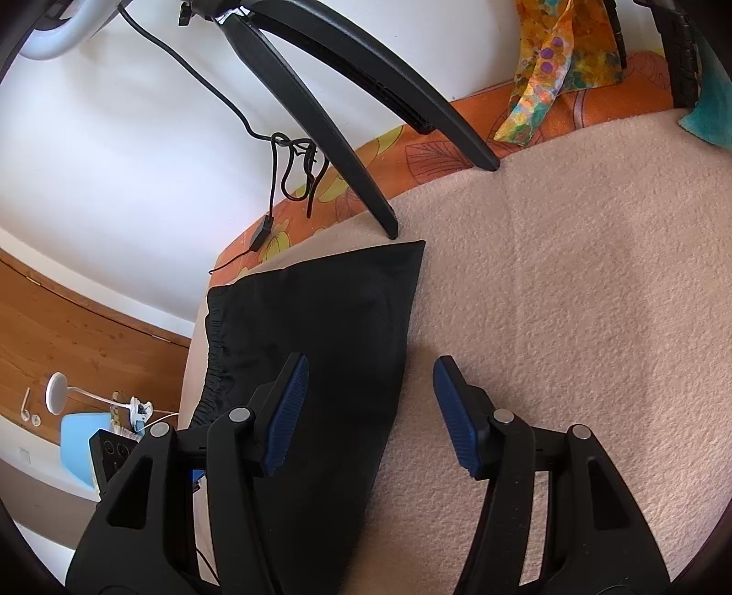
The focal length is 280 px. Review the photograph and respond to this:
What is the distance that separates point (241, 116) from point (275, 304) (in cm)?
15.0

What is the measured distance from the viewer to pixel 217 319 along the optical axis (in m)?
0.265

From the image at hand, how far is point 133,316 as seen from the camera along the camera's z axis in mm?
1270

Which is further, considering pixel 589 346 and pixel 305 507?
pixel 305 507

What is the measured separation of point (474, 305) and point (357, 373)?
0.072 meters

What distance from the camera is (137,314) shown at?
129.2 cm

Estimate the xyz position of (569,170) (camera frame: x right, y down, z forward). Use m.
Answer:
(0.102, -0.061, 0.107)

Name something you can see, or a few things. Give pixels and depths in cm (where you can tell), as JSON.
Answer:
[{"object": "pants", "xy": [320, 330], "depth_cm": 17.8}, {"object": "colourful cloth", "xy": [558, 55]}]

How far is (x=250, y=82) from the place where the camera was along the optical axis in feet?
0.609

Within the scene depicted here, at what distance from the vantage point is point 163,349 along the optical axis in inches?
52.24

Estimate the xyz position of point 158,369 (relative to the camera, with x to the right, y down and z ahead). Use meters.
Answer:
(-1.161, 0.437, 1.231)

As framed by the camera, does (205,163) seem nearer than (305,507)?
No

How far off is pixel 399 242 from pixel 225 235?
1.286 feet

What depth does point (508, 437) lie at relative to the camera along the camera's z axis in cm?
6.4

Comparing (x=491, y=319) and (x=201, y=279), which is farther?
(x=201, y=279)

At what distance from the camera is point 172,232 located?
0.442 metres

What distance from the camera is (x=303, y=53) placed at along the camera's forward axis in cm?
16.1

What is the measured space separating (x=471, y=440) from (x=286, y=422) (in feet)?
0.191
